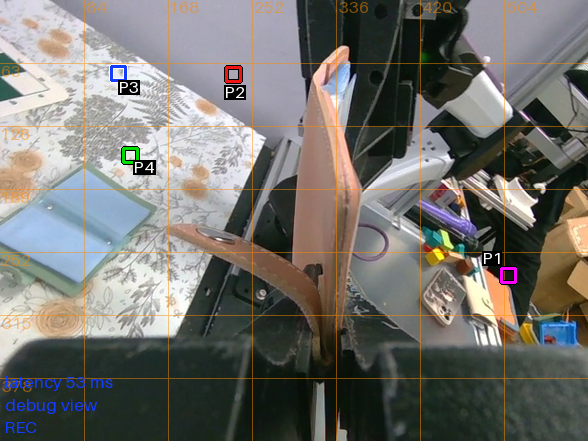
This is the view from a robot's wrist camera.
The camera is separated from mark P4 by 22.9 inches.
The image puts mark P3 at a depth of 26.6 inches.
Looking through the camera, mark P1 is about 53.8 inches away.
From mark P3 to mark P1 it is 53.0 inches.
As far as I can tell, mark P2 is 30.1 inches from the camera.
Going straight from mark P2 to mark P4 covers 11.2 inches.
